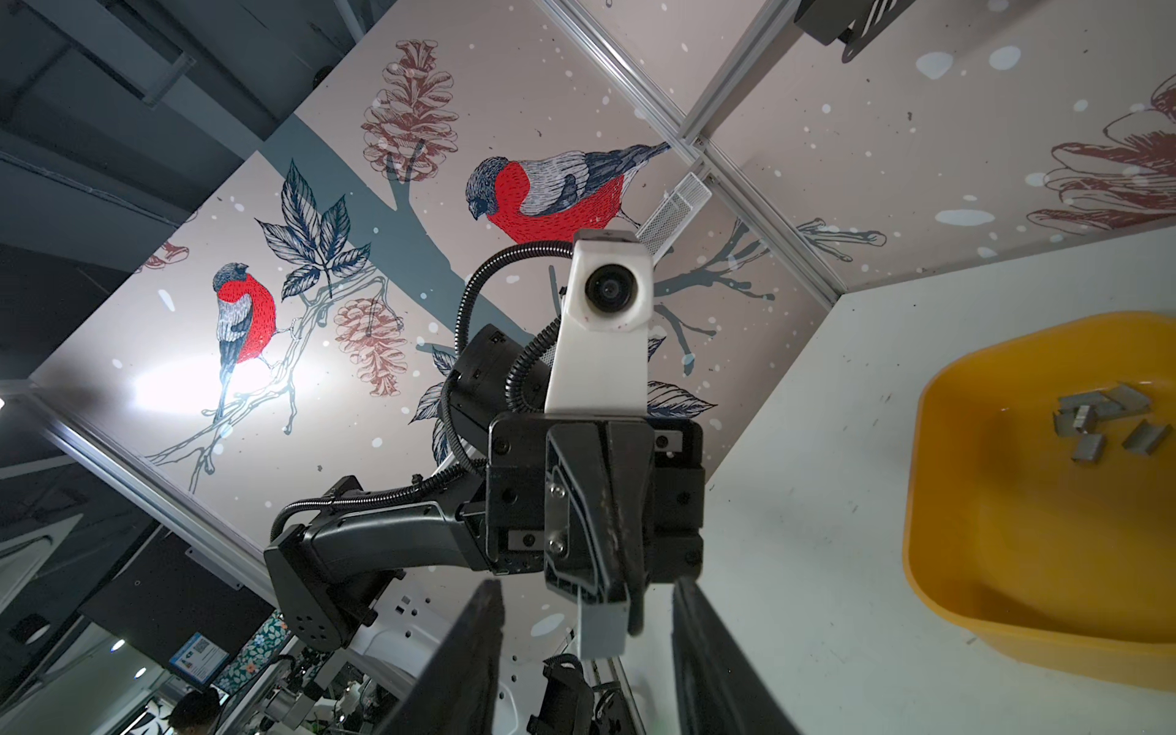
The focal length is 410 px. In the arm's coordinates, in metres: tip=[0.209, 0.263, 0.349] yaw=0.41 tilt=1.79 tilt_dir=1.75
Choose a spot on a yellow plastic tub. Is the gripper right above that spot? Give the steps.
Yellow plastic tub: at (1039, 542)
Where the gripper would land: below the picture
Error right in the picture ≈ 0.164 m
Error up in the picture ≈ 0.200 m
Picture right, in the arm's axes = (cos(yaw), sin(yaw)) = (cos(0.41), sin(0.41)) = (0.917, 0.399)
Picture up, in the arm's axes = (-sin(yaw), cos(yaw)) = (-0.399, 0.917)
Move = error right × picture right + error up × picture up = 0.164 × (0.917, 0.399) + 0.200 × (-0.399, 0.917) = (0.071, 0.249) m
Target = tip + move = (0.209, 0.263) + (0.071, 0.249) = (0.280, 0.512) m
Length of the move = √(0.071² + 0.249²) = 0.259 m
Lined up (within 0.02 m)? 0.259 ≥ 0.02, so no
